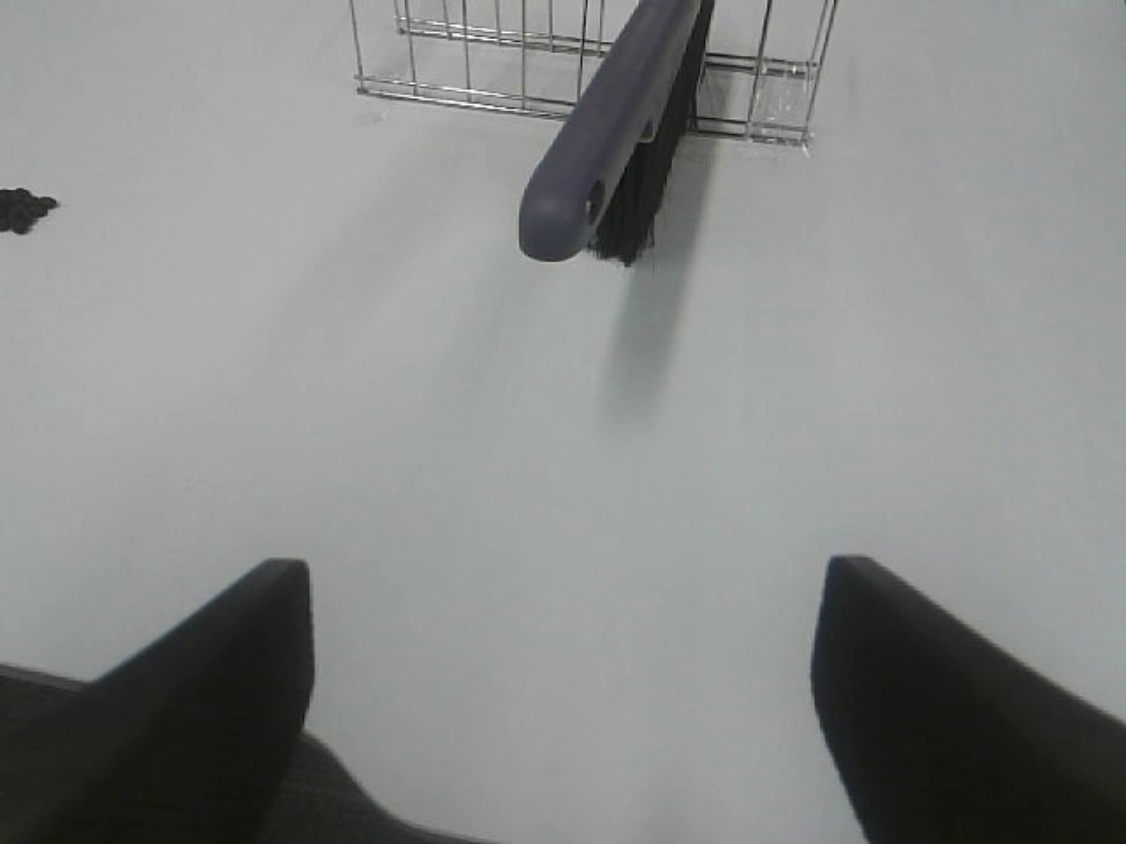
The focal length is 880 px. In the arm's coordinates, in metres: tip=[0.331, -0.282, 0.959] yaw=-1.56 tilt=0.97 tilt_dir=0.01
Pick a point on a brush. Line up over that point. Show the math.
Brush: at (616, 123)
Spot straight below the gripper: below the image
Error right in the image ≈ 0.028 m
Error up in the image ≈ 0.252 m
Image right, in the arm's axes = (cos(yaw), sin(yaw)) = (cos(-1.56), sin(-1.56)) = (0.011, -1.000)
Image up, in the arm's axes = (-sin(yaw), cos(yaw)) = (1.000, 0.011)
Move = error right × image right + error up × image up = 0.028 × (0.011, -1.000) + 0.252 × (1.000, 0.011) = (0.252, -0.025) m
Target = tip + move = (0.331, -0.282) + (0.252, -0.025) = (0.583, -0.307) m
Distance to move = √(0.252² + (-0.025)²) = 0.253 m
Lined up before moving (within 0.02 m)? 0.253 ≥ 0.02, so no
